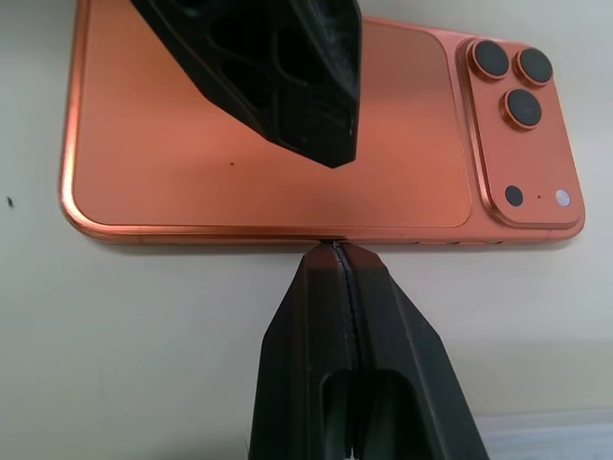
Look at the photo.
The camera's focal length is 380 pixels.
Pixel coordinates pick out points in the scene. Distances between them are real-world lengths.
A straight line from the spot at (498, 241) to the spot at (238, 212) would be 8.0 cm long.
In the real scene, the spot at (356, 31) and the spot at (400, 304) are separated by 4.7 cm, point to point.
Of the spot at (52, 139) and the spot at (400, 304), the one in front from the camera's view is the spot at (400, 304).
